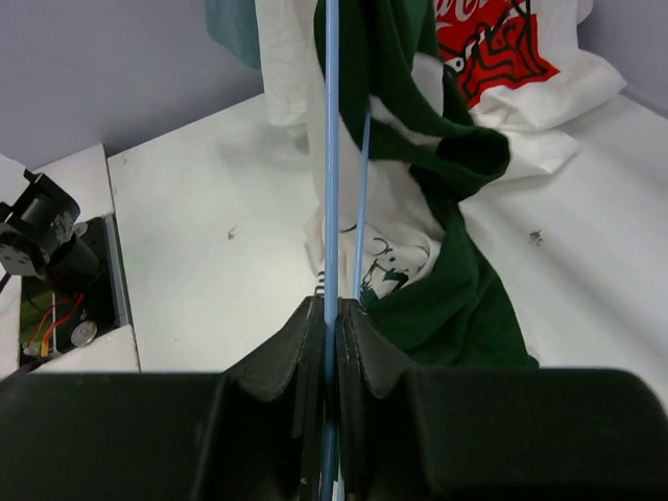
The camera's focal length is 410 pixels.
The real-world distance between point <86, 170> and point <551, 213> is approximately 68 cm.
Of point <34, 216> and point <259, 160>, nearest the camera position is point <34, 216>.
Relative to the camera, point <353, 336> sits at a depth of 10 cm.
